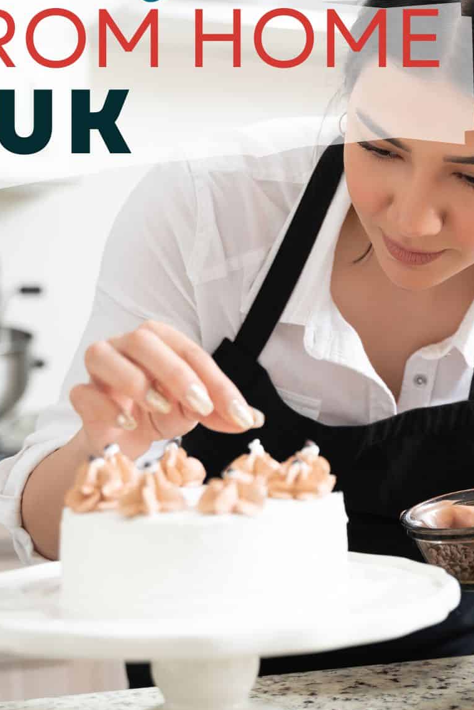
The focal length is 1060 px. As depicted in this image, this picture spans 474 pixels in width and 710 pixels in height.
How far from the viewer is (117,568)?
2.47 feet

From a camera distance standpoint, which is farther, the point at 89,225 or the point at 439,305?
the point at 89,225

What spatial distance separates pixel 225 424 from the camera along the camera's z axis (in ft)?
3.00

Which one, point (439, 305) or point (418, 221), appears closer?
point (418, 221)

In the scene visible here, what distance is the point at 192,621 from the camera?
0.72m

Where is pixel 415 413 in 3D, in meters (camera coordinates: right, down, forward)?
(0.23, 0.08, 1.39)

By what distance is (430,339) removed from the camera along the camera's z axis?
56.6 inches

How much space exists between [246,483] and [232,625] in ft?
0.42

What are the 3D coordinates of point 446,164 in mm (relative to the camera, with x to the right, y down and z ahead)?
(217, -198, 1098)

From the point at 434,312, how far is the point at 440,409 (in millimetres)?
144

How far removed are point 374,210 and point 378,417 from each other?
34 centimetres

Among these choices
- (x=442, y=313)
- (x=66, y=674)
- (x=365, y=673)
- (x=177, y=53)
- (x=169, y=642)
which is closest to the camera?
(x=169, y=642)

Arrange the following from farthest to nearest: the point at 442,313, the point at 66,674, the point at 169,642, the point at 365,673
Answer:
the point at 66,674 → the point at 442,313 → the point at 365,673 → the point at 169,642

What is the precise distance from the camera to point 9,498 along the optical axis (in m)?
1.20

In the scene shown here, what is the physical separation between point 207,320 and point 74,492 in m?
0.62

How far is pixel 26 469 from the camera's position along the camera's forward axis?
1196 millimetres

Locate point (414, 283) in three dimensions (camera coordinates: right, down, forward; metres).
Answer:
(0.20, -0.08, 1.22)

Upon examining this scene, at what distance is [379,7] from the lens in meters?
1.25

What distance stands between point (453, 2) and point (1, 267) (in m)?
1.84

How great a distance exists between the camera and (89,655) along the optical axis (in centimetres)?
68

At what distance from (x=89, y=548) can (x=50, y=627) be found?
0.28 ft

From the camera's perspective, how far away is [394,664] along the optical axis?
112cm

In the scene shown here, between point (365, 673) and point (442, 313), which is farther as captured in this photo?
point (442, 313)
